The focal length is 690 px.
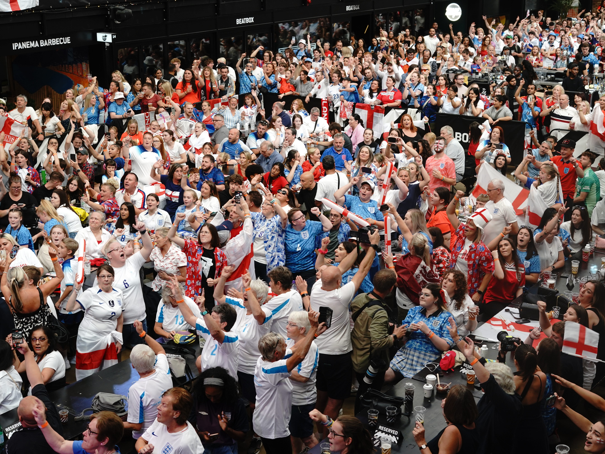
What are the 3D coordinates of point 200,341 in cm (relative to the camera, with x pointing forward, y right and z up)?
(662, -98, -111)

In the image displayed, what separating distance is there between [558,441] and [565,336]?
91 centimetres

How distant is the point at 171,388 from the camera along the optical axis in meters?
5.16

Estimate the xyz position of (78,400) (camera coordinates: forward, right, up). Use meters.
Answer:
(5.85, -1.90, -1.48)

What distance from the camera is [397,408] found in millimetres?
5493

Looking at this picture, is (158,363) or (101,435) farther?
(158,363)

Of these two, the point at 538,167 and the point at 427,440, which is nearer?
the point at 427,440

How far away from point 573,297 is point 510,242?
86cm

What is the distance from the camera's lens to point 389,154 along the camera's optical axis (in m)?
10.2

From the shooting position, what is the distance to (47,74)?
16516 millimetres

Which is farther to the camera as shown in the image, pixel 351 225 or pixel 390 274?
pixel 351 225

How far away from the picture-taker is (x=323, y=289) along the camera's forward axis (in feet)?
19.9

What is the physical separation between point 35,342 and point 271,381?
2.25 metres

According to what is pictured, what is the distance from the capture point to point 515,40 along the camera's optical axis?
74.4ft

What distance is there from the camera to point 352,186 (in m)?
9.36

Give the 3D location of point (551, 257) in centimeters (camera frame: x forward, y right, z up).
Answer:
(794, 290, -35)

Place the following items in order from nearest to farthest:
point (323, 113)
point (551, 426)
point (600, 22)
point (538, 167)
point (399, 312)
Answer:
point (551, 426) → point (399, 312) → point (538, 167) → point (323, 113) → point (600, 22)

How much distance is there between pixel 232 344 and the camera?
5736 mm

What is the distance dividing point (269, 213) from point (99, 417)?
141 inches

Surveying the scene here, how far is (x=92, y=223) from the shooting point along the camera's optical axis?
26.0ft

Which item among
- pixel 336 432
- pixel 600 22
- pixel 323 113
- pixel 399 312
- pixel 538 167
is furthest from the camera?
pixel 600 22

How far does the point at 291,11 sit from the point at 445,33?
1010cm

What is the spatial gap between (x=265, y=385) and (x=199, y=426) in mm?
615
